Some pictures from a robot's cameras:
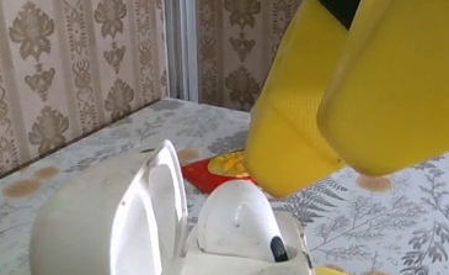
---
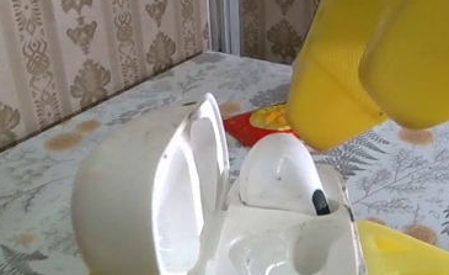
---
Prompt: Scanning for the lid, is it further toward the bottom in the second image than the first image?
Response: no

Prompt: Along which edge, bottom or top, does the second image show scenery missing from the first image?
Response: bottom

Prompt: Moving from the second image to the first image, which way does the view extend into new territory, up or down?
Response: up

